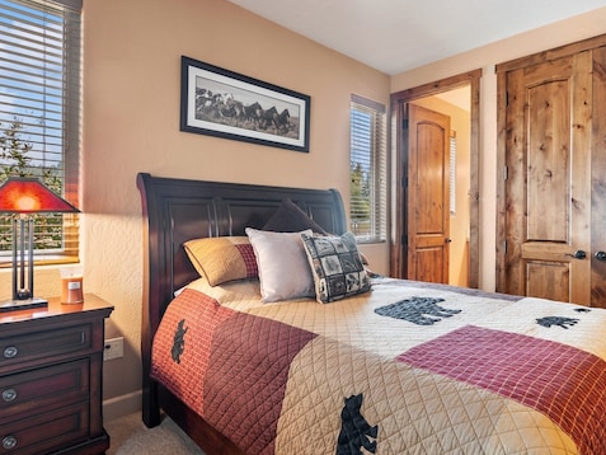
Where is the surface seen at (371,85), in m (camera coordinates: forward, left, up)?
(3.81, -0.69, 1.41)

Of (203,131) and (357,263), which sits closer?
(357,263)

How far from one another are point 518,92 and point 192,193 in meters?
2.64

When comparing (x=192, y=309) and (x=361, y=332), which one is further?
(x=192, y=309)

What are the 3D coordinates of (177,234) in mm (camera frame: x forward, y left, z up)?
(2351, 720, -38)

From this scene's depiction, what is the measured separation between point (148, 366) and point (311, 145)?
2.03m

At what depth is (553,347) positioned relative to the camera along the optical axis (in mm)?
1226

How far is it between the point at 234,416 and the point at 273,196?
5.49 feet

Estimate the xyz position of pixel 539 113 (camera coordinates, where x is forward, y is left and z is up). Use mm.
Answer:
(2919, -1863, 895)

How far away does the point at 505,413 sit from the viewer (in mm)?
880

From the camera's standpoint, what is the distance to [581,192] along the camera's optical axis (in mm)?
2705

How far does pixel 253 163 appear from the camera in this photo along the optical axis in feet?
9.57

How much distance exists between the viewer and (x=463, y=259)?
16.4 ft

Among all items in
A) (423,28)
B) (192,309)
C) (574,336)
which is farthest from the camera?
(423,28)

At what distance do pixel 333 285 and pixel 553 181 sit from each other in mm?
2050

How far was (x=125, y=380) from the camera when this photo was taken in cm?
234

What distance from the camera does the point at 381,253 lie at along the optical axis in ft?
13.0

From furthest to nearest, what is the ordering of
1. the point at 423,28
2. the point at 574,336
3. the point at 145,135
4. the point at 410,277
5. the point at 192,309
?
the point at 410,277
the point at 423,28
the point at 145,135
the point at 192,309
the point at 574,336

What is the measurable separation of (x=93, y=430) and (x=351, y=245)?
150cm

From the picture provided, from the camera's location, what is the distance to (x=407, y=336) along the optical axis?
1387 mm

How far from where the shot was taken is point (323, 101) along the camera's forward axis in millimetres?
3379

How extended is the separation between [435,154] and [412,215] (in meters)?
0.80

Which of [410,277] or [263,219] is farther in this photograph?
[410,277]
